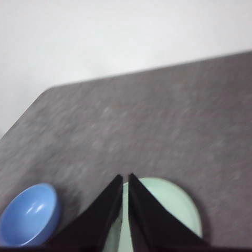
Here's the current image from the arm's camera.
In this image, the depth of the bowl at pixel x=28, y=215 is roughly 52.6 cm.
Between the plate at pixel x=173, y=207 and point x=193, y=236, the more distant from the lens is the plate at pixel x=173, y=207.
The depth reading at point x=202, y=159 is 46.3 cm.
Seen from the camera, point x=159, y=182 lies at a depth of 43.7 cm.
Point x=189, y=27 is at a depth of 66.3 cm.
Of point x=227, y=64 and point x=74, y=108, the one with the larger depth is point x=74, y=108.
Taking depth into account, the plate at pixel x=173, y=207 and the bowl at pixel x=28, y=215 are 32.3 cm apart.
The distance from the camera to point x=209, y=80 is 63.2 cm.
